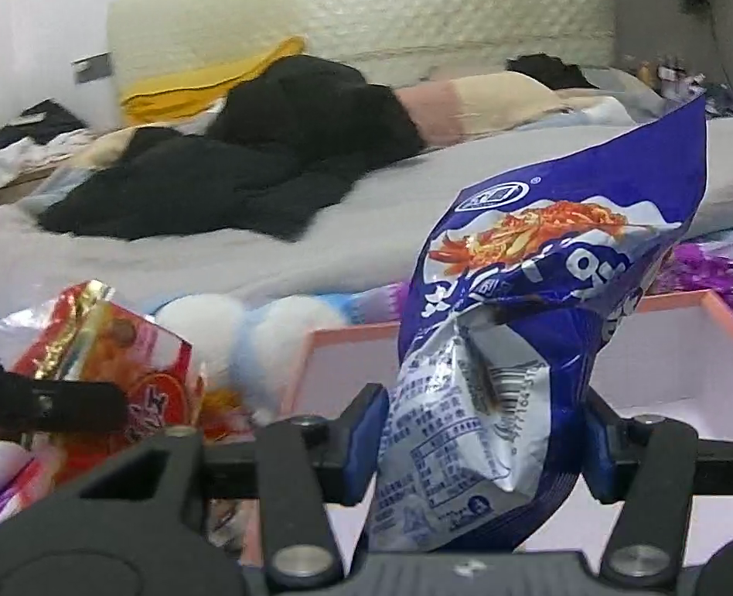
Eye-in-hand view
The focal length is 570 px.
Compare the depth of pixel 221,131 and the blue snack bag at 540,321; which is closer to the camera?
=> The blue snack bag at 540,321.
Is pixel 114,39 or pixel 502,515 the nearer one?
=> Pixel 502,515, it seems.
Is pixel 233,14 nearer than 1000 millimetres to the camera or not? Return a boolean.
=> false
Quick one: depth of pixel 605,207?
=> Close to 132 millimetres.
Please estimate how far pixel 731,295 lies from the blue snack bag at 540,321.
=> Roughly 580 millimetres.
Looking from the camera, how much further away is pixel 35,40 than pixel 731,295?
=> by 1287 millimetres
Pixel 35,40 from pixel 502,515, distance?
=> Estimated: 2448 millimetres.
